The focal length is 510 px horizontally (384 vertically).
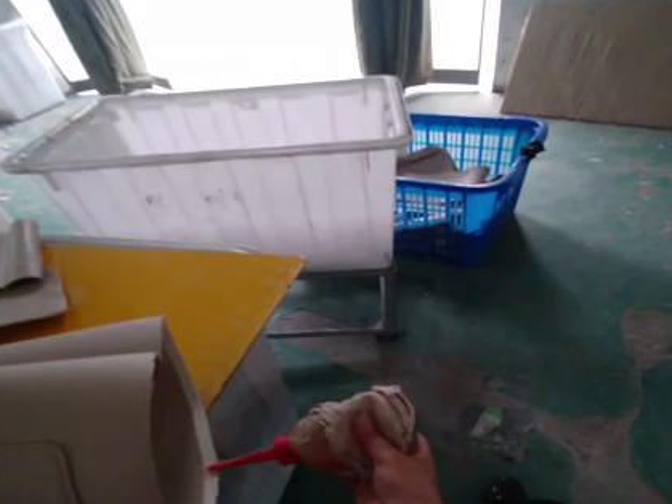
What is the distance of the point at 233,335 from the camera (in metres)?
0.559

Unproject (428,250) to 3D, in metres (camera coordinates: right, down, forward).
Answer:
(0.307, -0.002, 1.697)

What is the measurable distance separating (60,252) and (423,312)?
3.298 feet

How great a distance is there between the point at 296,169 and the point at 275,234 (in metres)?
0.184

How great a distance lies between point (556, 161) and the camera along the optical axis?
8.062 feet

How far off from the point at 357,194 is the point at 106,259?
46.7 centimetres

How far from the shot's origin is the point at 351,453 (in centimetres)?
36.5

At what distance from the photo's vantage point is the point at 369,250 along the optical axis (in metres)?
1.085

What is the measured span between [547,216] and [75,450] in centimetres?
205.3

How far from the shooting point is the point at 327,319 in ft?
4.959

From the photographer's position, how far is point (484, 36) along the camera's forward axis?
11.343 feet

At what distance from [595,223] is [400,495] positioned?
1.901m

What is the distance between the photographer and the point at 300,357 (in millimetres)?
1342

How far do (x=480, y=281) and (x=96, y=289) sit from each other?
1238 mm

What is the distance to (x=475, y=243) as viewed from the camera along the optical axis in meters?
1.613

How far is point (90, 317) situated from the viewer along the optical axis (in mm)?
629

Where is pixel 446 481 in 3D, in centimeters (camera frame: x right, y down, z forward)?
(23.1, 63.0, 96.1)

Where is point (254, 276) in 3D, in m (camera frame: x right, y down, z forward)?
(-0.100, 0.042, 0.647)
